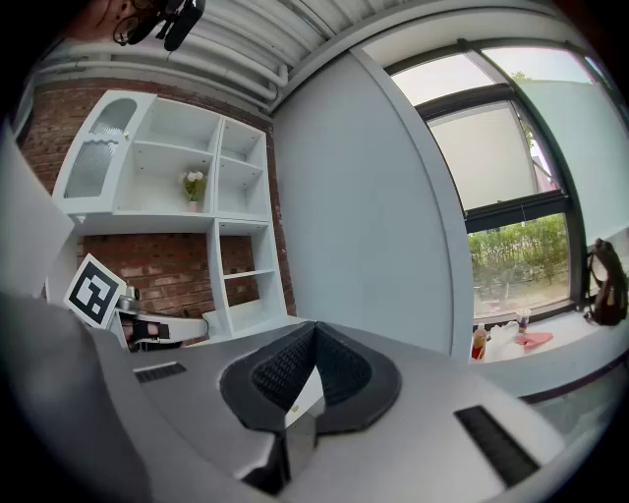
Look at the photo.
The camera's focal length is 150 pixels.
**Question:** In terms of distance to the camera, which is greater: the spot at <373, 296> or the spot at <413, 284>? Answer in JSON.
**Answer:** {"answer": "spot at <373, 296>"}

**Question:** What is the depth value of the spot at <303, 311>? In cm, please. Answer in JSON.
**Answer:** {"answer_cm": 112.2}

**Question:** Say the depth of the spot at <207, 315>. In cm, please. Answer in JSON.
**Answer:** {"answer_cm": 63.3}

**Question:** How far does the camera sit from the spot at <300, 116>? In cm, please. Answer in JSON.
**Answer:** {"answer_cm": 108.7}

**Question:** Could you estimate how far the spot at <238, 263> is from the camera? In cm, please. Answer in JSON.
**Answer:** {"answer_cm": 89.9}

